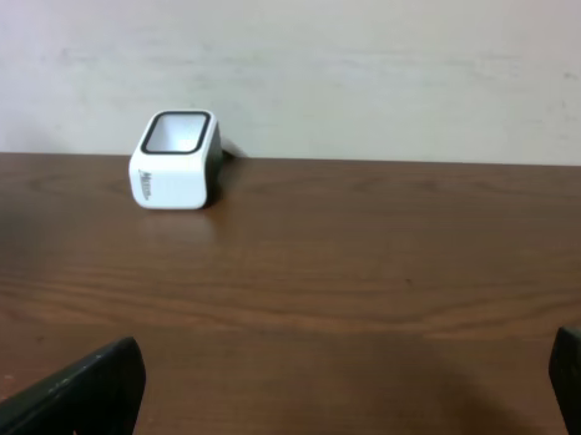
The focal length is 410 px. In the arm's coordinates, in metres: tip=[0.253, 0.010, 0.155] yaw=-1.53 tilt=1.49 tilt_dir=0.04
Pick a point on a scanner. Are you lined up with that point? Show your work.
Scanner: at (175, 158)
Going straight down, the gripper lands: below the image
Offset right in the image ≈ -0.191 m
Offset up in the image ≈ 0.371 m
Image right, in the arm's axes = (cos(yaw), sin(yaw)) = (cos(-1.53), sin(-1.53)) = (0.041, -0.999)
Image up, in the arm's axes = (-sin(yaw), cos(yaw)) = (0.999, 0.041)
Move = offset right × image right + offset up × image up = -0.191 × (0.041, -0.999) + 0.371 × (0.999, 0.041) = (0.363, 0.206) m
Goal = tip + move = (0.253, 0.010) + (0.363, 0.206) = (0.616, 0.216) m
Length of the move = √(0.363² + 0.206²) = 0.417 m
Lined up (within 0.02 m)? 0.417 ≥ 0.02, so no
